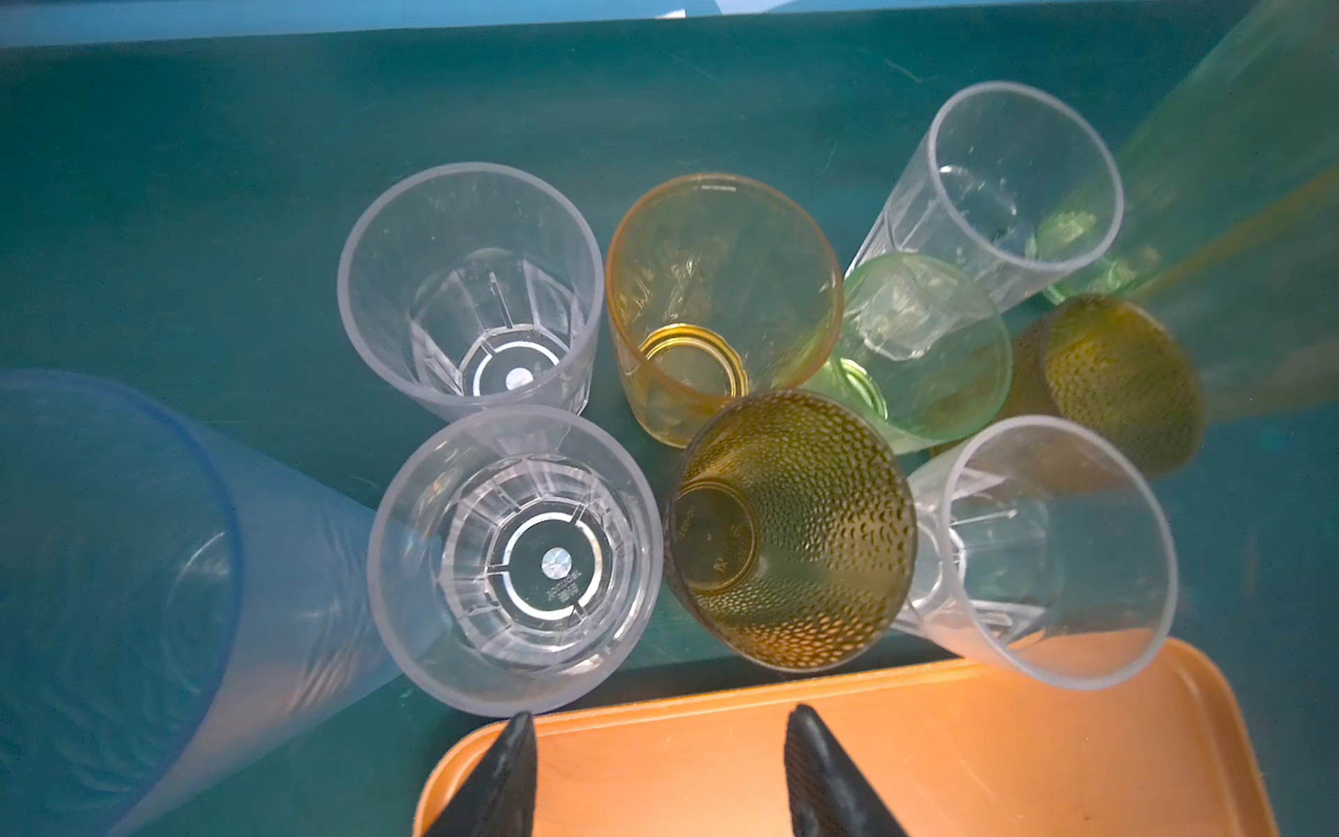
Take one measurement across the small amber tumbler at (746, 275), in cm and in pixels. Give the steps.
Actual size ~ 8.6 cm
Edges: (615, 346), (822, 235)
Apparent size = sqrt((822 - 615)**2 + (346 - 235)**2) = 235 px
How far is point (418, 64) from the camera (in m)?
0.278
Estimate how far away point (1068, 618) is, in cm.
17.7
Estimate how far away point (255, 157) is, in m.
0.253
